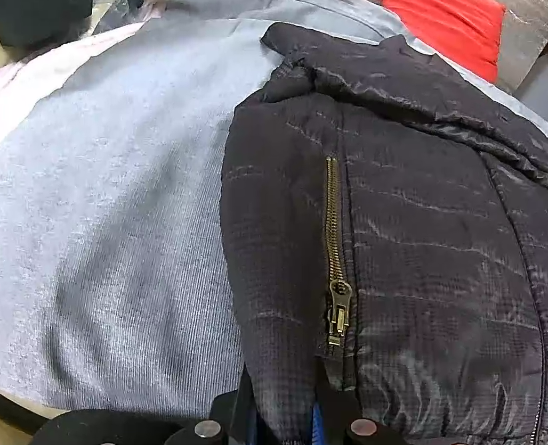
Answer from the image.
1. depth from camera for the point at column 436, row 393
0.126 m
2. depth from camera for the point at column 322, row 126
0.235 m
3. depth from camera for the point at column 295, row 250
0.139 m
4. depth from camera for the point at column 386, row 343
0.139 m
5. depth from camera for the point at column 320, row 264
0.153 m
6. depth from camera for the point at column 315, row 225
0.168 m
